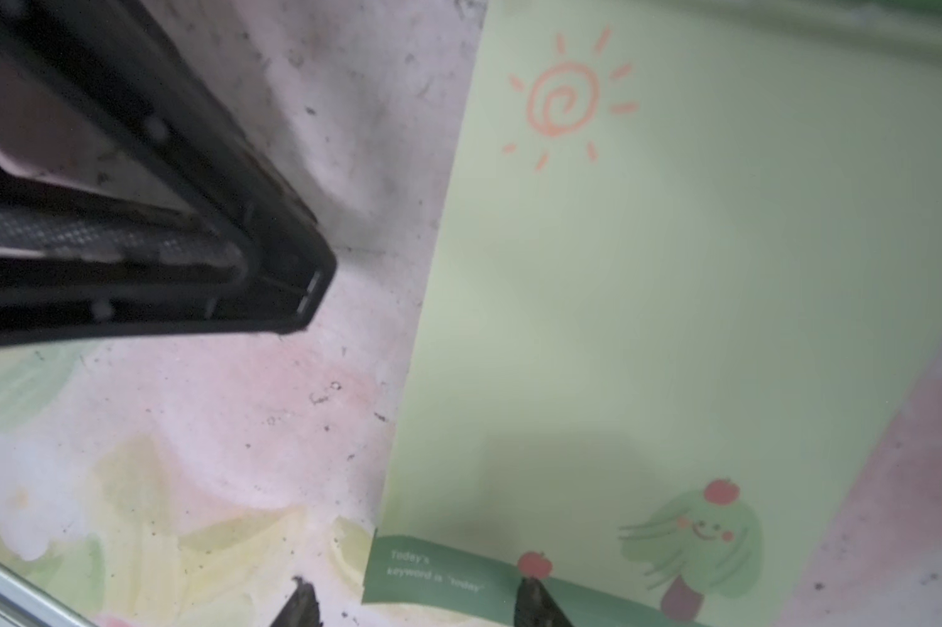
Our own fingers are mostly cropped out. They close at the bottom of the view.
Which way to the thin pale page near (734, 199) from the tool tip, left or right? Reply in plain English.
Horizontally, the thin pale page near (734, 199) is offset from the gripper to the right.
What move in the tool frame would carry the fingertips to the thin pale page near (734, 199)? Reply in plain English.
In the gripper frame, the offset from the fingertips to the thin pale page near (734, 199) is 5.6 cm right, 7.9 cm up and 1.6 cm forward.
